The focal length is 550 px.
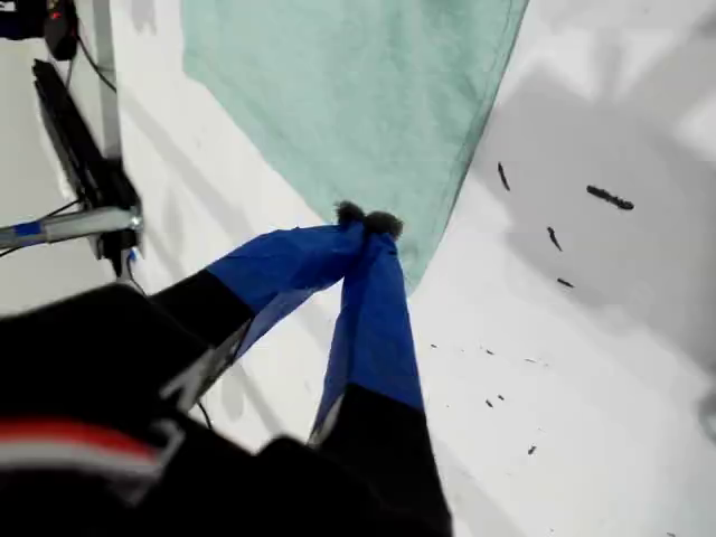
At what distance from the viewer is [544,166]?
19.0cm

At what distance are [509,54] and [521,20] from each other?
1.1cm

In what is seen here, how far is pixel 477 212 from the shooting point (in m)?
0.216

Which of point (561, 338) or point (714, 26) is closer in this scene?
point (714, 26)

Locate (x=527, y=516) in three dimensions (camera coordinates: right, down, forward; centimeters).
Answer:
(7.7, 11.1, 24.7)

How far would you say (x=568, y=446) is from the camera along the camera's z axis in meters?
0.219

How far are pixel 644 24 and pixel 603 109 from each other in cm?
2.6

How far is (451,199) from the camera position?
0.735 ft

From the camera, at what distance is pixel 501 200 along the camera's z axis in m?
0.207

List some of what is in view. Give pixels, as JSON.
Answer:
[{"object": "tshirt", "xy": [358, 101]}]

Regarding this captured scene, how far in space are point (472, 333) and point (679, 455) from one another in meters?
0.085

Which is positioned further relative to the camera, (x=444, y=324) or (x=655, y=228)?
(x=444, y=324)

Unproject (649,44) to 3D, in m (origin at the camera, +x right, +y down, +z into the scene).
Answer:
(0.083, -0.063, 0.156)

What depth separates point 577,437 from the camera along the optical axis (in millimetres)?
215

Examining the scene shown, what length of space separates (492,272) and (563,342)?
37 millimetres

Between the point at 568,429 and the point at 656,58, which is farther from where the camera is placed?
the point at 568,429

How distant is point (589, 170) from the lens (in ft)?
0.589

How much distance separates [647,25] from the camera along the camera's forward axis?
0.506 ft
